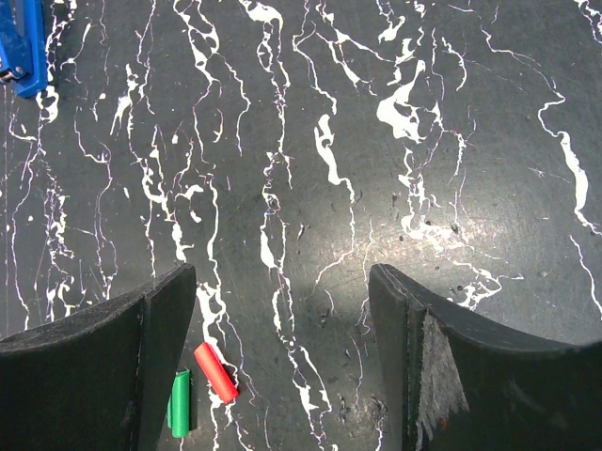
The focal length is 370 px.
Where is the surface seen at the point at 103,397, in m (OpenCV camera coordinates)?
(-0.041, 0.035, 0.076)

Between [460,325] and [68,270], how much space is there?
0.321 metres

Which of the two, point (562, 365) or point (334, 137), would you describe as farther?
point (334, 137)

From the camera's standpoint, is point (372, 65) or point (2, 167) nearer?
point (372, 65)

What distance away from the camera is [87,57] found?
0.334 m

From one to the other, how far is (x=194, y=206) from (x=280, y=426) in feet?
0.548

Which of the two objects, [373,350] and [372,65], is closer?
[373,350]

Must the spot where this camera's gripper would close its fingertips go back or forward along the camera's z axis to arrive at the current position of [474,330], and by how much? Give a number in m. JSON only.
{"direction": "back", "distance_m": 0.070}

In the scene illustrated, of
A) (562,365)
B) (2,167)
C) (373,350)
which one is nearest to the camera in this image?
(562,365)

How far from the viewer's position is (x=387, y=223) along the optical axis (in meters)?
0.242

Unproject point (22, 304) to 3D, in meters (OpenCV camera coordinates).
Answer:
(-0.239, 0.065, 0.313)

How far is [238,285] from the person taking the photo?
26.3 cm

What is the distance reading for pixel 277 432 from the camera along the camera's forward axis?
0.241 metres

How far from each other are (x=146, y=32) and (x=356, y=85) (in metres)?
0.197

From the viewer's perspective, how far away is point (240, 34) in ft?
0.962

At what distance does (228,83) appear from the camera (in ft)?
0.950

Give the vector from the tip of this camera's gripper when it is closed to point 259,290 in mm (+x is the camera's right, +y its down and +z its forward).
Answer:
(-22, 26, 109)

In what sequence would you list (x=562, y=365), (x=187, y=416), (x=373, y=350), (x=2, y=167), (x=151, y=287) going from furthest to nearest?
(x=2, y=167) → (x=187, y=416) → (x=373, y=350) → (x=151, y=287) → (x=562, y=365)

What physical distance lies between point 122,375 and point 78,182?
0.937 ft

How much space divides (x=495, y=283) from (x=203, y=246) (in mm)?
197

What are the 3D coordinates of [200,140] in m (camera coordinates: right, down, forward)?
(-0.079, -0.069, 0.289)

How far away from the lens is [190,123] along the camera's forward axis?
0.294 metres

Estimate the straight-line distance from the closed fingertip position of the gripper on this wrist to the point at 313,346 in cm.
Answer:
11.3

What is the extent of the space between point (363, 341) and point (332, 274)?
47 mm

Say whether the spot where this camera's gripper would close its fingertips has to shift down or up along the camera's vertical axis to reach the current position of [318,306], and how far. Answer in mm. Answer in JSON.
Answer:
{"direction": "down", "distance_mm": 35}

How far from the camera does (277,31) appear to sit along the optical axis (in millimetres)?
285

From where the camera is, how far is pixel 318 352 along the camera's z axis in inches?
9.52
